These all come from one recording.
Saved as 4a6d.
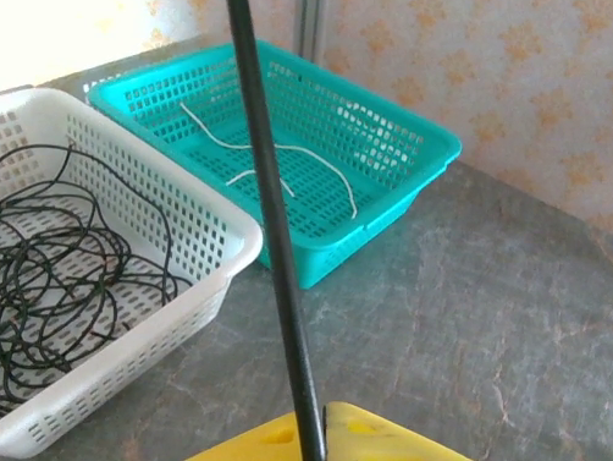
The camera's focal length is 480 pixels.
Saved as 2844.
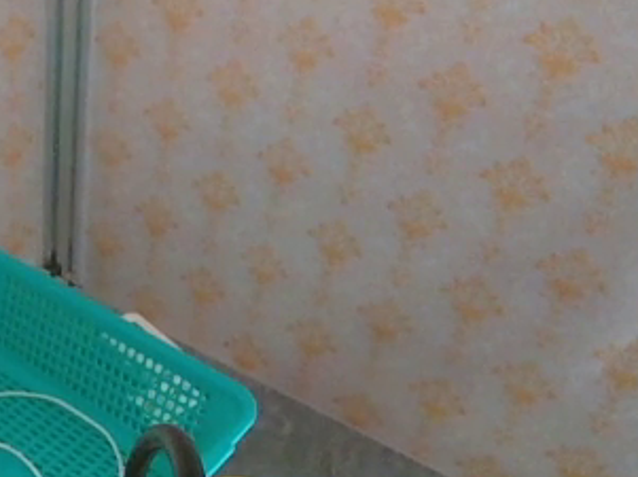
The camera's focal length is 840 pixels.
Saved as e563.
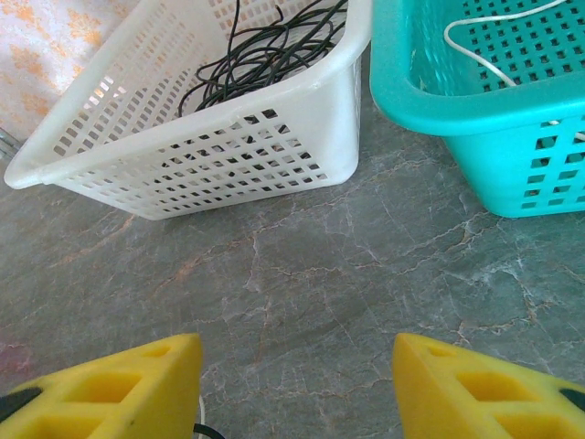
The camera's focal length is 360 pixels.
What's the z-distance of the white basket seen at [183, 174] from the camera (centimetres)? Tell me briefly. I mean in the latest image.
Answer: 22.6 cm from the camera.
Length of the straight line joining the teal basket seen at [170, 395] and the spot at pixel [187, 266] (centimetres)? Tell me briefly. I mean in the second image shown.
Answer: 23.0 cm
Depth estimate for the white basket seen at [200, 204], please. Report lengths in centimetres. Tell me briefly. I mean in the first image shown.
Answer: The depth is 42.9 cm.
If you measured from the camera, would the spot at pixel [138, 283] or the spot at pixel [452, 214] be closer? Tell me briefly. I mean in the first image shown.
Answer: It's the spot at pixel [138, 283].
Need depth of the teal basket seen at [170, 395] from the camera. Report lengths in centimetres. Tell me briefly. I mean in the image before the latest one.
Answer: Its depth is about 74.7 cm.
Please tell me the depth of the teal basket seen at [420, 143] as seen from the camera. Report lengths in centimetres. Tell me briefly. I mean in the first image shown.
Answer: Estimated at 55.8 cm.
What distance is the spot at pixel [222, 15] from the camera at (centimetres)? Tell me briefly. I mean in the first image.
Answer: It's roughly 69.5 cm from the lens.
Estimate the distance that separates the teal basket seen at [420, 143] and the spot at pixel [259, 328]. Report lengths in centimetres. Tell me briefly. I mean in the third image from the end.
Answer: The distance is about 28.2 cm.
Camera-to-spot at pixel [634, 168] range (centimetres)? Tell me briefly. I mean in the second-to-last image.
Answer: It's roughly 69.3 cm from the lens.
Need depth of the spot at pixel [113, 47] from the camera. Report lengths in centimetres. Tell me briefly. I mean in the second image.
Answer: Depth: 86.4 cm.
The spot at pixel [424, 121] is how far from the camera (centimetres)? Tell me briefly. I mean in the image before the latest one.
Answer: Around 75.1 cm.
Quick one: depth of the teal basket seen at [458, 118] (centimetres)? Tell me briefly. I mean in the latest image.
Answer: The depth is 10.0 cm.
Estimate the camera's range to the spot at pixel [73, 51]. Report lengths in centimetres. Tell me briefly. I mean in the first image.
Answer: Somewhere near 56.1 cm.
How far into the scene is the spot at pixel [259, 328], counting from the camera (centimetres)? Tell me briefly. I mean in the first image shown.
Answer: 45.1 cm, roughly.
